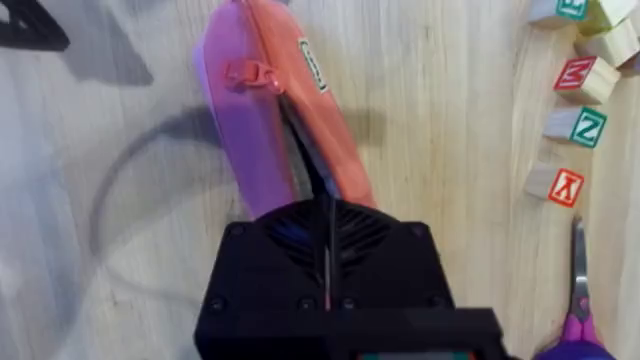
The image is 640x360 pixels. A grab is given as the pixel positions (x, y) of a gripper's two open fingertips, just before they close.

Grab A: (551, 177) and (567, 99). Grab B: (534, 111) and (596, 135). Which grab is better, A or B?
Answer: B

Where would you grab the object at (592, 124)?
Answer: [[530, 122], [585, 155]]

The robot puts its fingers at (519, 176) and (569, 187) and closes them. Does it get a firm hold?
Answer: Yes

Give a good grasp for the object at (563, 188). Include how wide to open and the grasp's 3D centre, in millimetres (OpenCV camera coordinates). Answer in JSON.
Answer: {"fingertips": [[538, 211], [562, 159]], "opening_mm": 54, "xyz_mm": [214, 10, 345]}

